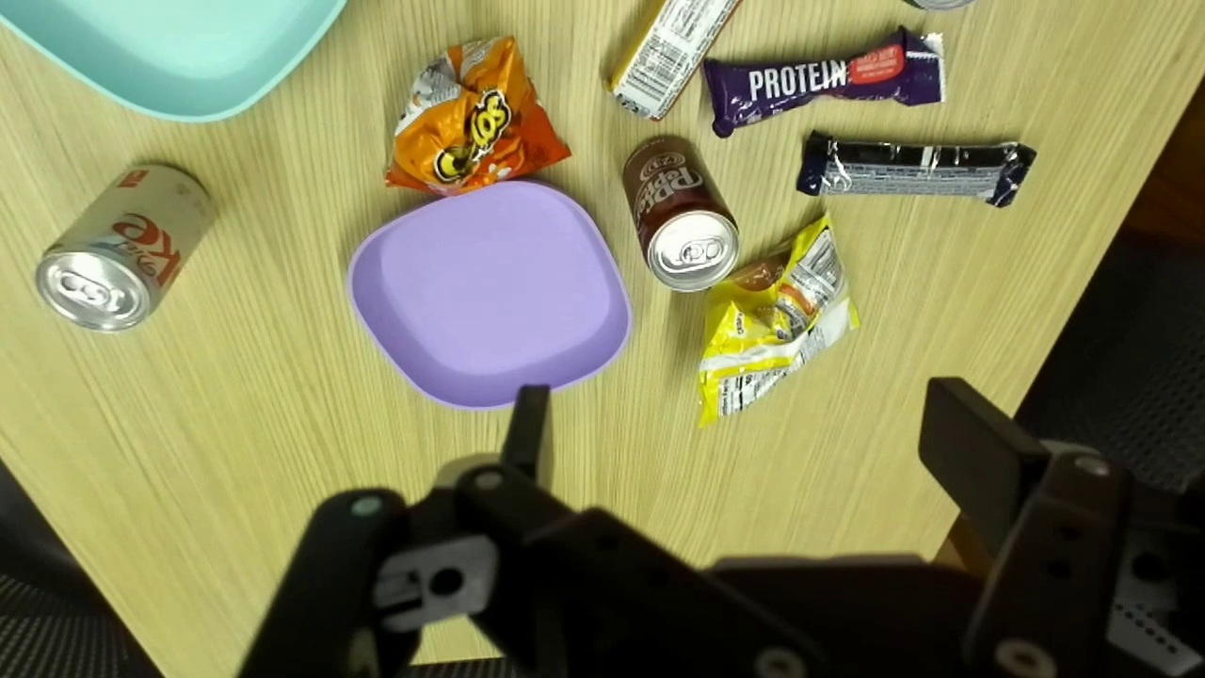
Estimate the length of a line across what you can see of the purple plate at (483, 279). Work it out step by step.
True span ≈ 18.4 cm
Edge pixels: (375, 340), (609, 253)
Span in pixels = √((609 − 375)² + (340 − 253)²) = 250 px
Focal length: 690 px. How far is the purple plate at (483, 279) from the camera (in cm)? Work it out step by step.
Distance from the camera = focal length × true span ÷ span in pixels = 690 × 18.4 ÷ 250 = 50.8 cm
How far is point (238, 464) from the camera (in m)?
0.616
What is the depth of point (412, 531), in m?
0.111
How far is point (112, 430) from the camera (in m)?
0.578
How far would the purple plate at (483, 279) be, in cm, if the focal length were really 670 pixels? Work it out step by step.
Distance from the camera = focal length × true span ÷ span in pixels = 670 × 18.4 ÷ 250 = 49.3 cm
